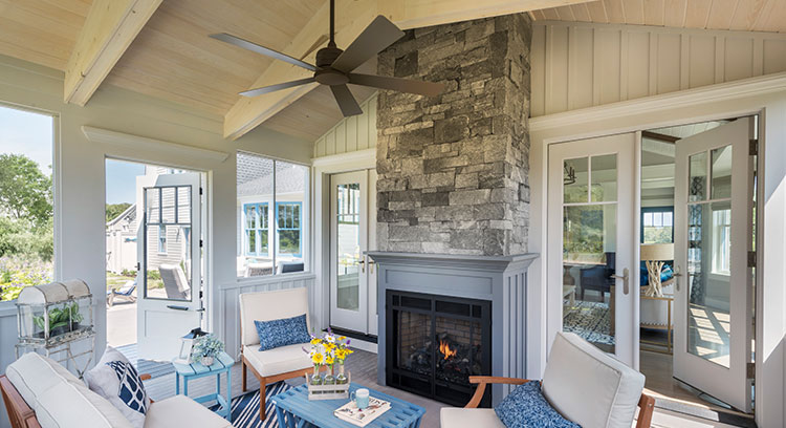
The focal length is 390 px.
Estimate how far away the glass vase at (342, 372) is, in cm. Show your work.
Endpoints: (342, 361), (342, 384)
Real size ≈ 15.0 cm
Size in the image = 384 - 361 = 23 px
Distance from the camera = focal length * real size / size in the image = 390 * 15.0 / 23 = 254.3 cm
